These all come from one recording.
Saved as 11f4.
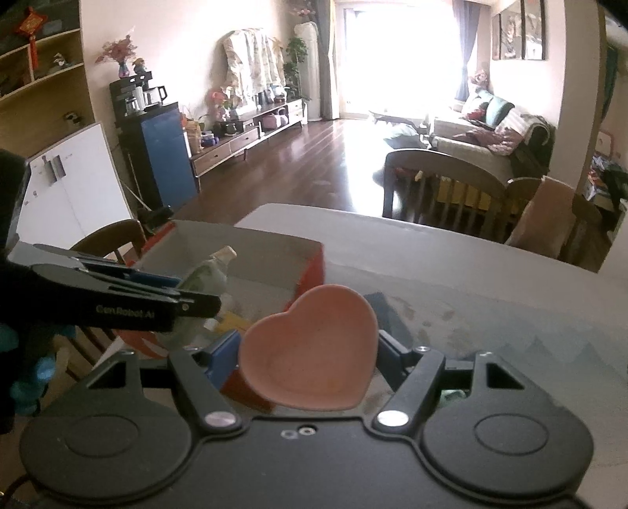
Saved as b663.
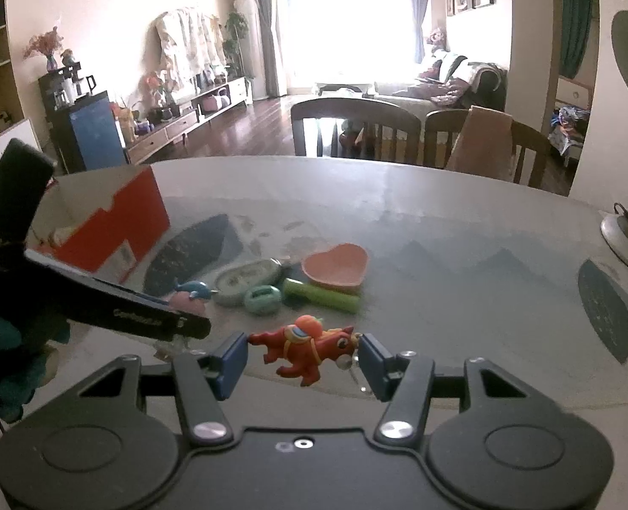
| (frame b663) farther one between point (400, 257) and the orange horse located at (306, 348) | point (400, 257) |
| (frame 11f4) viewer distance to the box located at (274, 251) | 44.0 cm |
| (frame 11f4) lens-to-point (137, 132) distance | 175.2 cm |
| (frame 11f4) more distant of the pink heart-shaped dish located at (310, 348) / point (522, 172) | point (522, 172) |
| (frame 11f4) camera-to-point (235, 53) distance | 260.8 cm |
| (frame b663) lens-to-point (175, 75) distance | 286.1 cm |
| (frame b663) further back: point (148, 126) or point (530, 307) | point (148, 126) |
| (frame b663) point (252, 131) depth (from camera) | 325.8 cm |
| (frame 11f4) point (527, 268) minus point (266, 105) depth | -299.5 cm |
